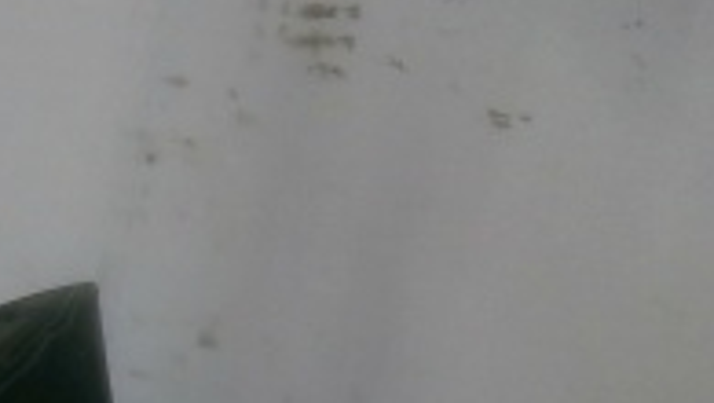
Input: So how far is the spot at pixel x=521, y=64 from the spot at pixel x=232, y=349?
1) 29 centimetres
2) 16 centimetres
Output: 2)
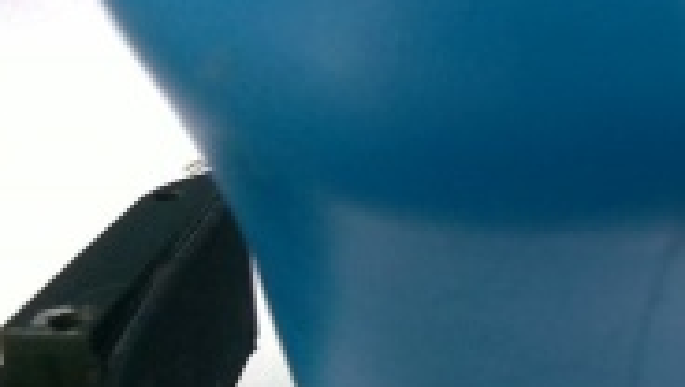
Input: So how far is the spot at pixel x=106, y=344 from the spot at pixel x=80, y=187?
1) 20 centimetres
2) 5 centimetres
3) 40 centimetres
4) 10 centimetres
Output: 1)
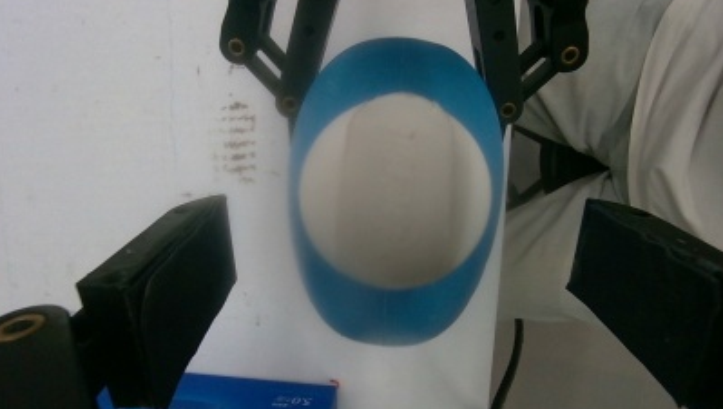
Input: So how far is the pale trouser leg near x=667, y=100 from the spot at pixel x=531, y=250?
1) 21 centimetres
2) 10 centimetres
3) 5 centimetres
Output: 1)
